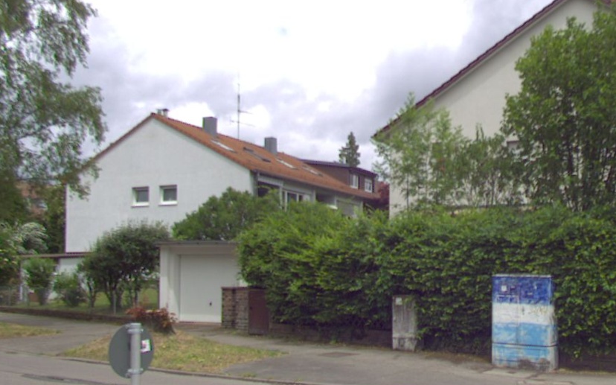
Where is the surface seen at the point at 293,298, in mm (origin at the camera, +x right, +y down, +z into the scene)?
(-314, 2431, 17414)

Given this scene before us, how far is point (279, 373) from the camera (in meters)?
12.5

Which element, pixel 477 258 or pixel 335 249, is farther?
pixel 335 249

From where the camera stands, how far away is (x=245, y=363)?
45.0 feet

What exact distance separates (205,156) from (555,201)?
28190 millimetres

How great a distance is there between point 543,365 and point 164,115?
3341 centimetres

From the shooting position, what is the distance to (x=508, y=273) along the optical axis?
43.4 ft

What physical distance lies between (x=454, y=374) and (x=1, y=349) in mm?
11373

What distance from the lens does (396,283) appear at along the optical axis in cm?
1512

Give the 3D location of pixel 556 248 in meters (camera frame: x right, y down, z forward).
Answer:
(4.44, 0.96, 12.78)

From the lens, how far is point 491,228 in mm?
13465

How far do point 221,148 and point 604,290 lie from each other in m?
32.8

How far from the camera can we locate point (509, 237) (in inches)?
531

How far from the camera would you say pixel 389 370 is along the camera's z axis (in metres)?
12.8

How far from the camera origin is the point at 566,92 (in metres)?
14.9

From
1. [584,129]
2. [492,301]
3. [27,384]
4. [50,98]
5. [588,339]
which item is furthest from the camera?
[50,98]

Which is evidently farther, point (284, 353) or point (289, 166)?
point (289, 166)

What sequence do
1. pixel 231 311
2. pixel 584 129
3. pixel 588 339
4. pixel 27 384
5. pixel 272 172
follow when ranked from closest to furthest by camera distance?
1. pixel 27 384
2. pixel 588 339
3. pixel 584 129
4. pixel 231 311
5. pixel 272 172

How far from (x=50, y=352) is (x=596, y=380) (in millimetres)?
11633

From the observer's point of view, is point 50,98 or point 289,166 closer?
point 50,98

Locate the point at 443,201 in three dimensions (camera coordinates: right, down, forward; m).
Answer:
(3.56, 0.23, 19.15)

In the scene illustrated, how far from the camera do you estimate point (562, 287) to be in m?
12.7

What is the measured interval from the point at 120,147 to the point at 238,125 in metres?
9.47
